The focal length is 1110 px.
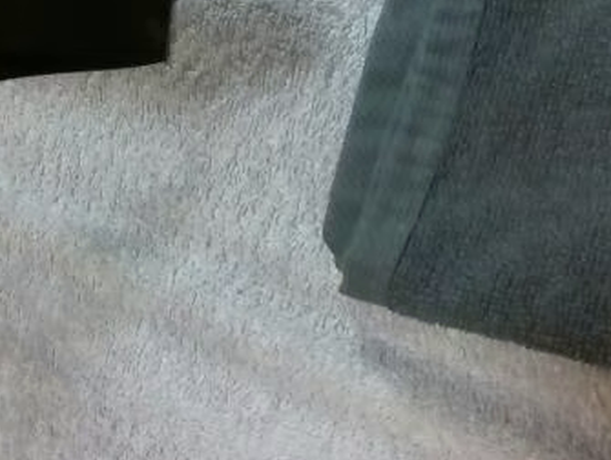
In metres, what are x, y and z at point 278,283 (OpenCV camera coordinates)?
(-0.009, 0.017, 0.360)

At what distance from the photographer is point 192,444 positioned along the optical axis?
0.365m

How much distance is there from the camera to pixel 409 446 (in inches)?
13.12

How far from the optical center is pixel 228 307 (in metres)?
0.365

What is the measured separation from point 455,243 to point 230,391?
9.5 centimetres

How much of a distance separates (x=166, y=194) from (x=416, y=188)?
9.9 centimetres

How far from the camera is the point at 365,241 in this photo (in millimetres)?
330

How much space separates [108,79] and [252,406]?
0.131 metres

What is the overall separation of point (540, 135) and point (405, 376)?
0.083 meters

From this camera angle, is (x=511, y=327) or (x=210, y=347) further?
(x=210, y=347)

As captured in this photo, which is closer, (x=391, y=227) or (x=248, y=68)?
(x=391, y=227)

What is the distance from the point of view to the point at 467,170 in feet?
1.045

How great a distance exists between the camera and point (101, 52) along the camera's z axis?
283 millimetres

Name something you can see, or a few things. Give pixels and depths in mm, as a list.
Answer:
- folded towel (606, 52): 311 mm

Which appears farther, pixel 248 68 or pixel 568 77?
pixel 248 68

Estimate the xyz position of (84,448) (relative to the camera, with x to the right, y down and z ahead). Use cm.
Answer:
(-7.6, 7.5, 38.3)

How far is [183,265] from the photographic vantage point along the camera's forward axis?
375 millimetres

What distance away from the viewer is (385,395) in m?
0.338
